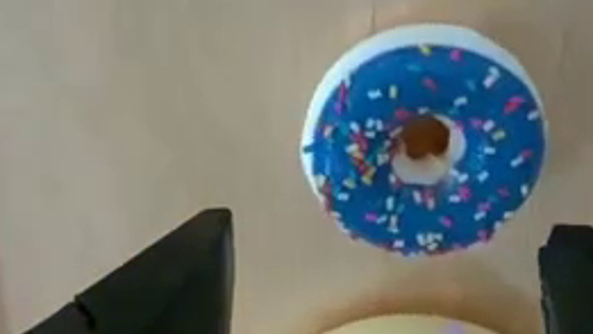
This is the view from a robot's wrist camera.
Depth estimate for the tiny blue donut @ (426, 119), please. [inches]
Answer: 5.8 inches
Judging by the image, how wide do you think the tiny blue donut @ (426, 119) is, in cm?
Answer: 4.7 centimeters
